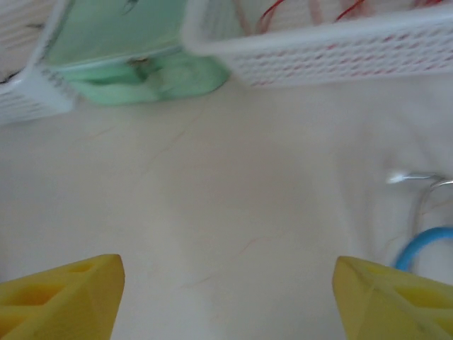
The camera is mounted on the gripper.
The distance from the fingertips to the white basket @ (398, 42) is 8.8 inches.
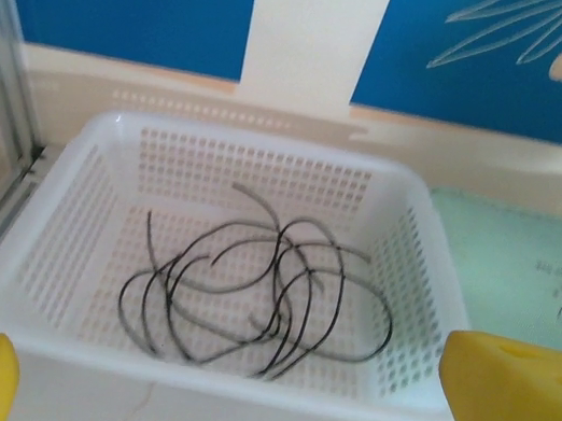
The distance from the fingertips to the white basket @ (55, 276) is 11.9 inches.
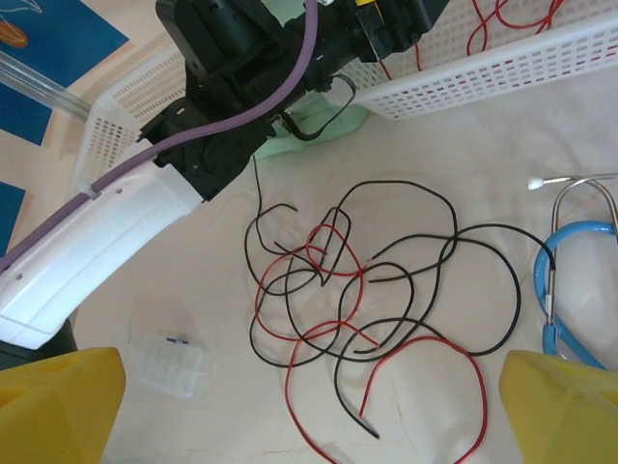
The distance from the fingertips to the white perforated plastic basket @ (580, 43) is 13.7 inches.
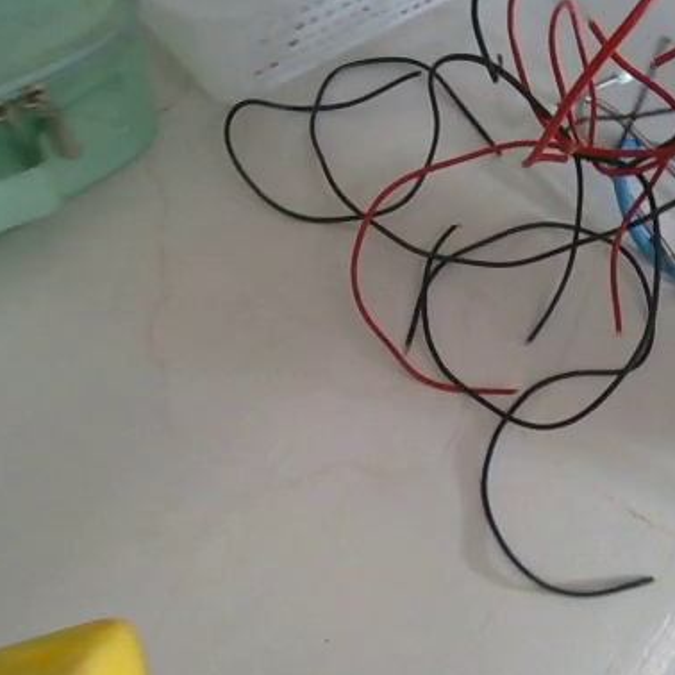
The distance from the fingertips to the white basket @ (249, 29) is 12.9 inches.
